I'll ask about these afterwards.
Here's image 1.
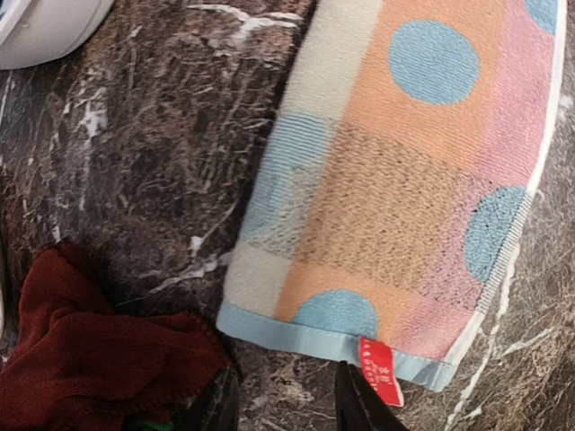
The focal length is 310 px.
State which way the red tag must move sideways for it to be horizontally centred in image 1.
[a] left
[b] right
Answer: [a]
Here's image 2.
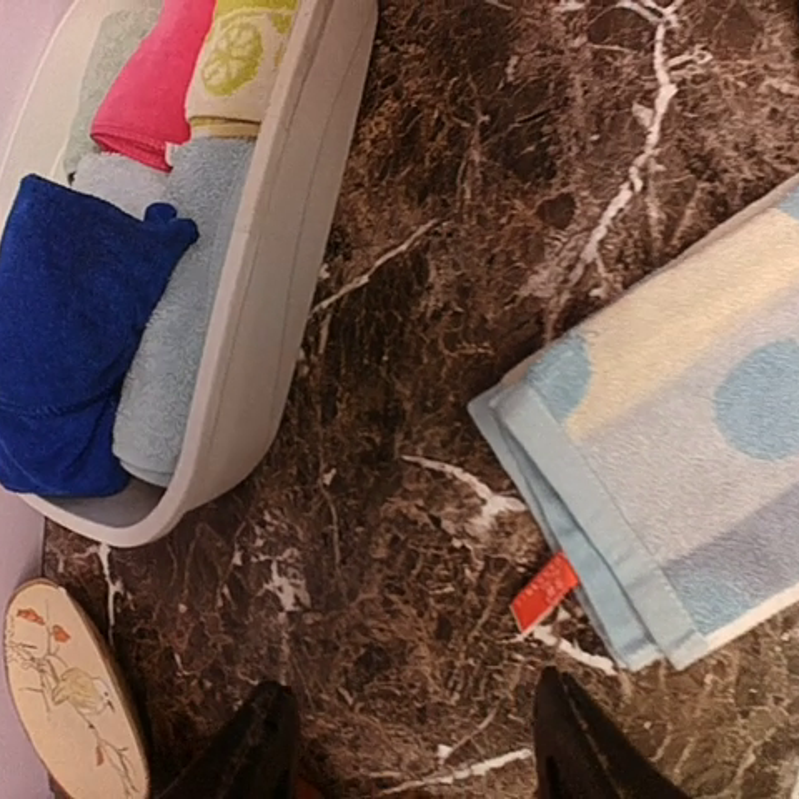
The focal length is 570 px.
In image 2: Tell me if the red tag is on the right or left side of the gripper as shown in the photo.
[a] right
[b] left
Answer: [a]
